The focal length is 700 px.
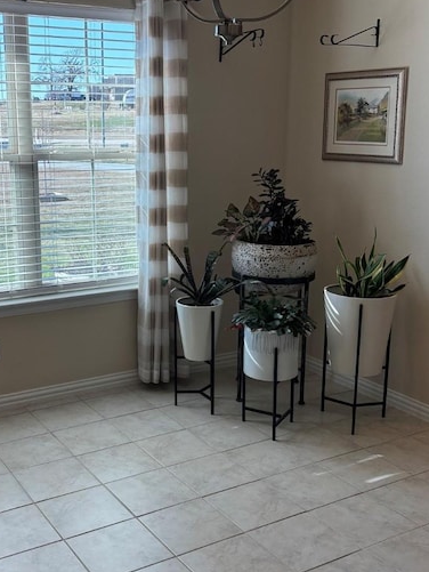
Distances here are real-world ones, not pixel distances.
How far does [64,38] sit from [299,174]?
1.54 metres

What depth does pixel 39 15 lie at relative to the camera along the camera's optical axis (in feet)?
10.8

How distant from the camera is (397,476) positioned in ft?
9.72

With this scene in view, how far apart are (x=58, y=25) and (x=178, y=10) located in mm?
606

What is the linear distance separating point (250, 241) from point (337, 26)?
1.27m

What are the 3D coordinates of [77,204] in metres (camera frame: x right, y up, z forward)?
(-0.71, 0.42, 3.59)

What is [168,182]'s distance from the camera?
3.66m

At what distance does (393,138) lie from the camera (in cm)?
350

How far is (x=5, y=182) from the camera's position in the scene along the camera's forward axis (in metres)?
3.37

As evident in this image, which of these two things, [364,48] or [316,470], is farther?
[364,48]

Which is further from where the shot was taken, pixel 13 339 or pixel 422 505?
pixel 13 339

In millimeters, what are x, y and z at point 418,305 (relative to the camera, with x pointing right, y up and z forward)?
(991, -94, 3519)

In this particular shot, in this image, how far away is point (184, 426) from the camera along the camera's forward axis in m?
3.39

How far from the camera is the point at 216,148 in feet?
12.9

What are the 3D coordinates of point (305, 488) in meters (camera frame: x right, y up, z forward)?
(0.36, -0.80, 2.84)

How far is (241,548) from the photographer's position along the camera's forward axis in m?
2.42

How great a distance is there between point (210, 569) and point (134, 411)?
135 cm

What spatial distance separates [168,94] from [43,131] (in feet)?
2.16

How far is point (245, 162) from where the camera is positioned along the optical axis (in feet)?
13.3

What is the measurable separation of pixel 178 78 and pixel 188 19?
13.5 inches

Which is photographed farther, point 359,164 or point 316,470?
point 359,164
